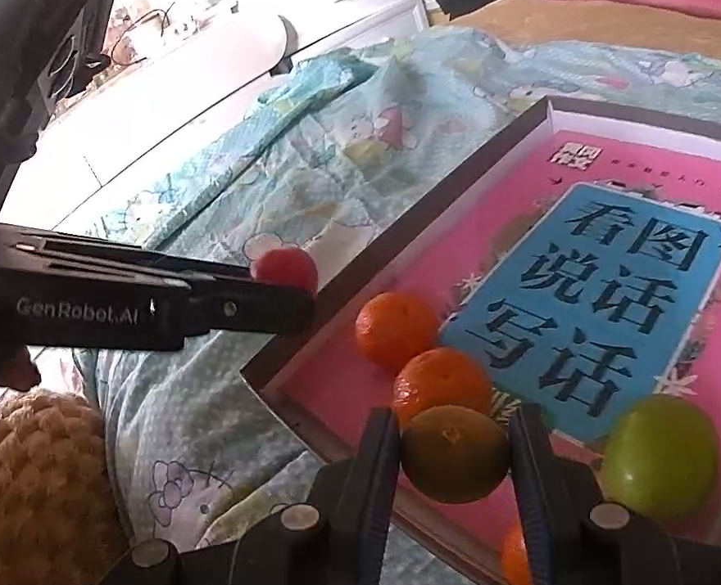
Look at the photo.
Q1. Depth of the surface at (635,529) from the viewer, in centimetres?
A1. 6.5

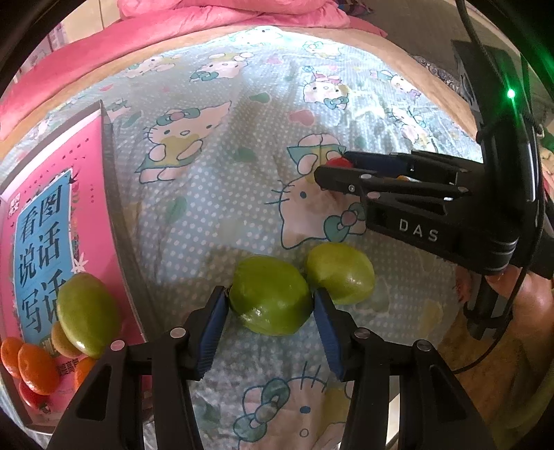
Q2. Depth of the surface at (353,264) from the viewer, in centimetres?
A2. 12.6

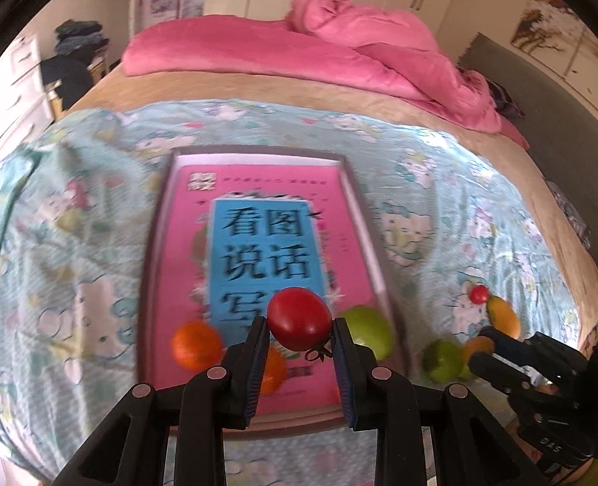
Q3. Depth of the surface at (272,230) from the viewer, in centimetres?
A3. 27.3

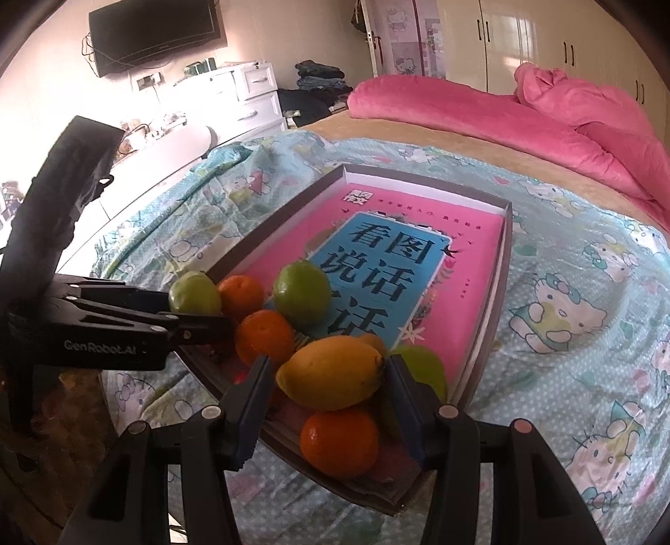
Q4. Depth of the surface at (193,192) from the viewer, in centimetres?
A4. 46.0

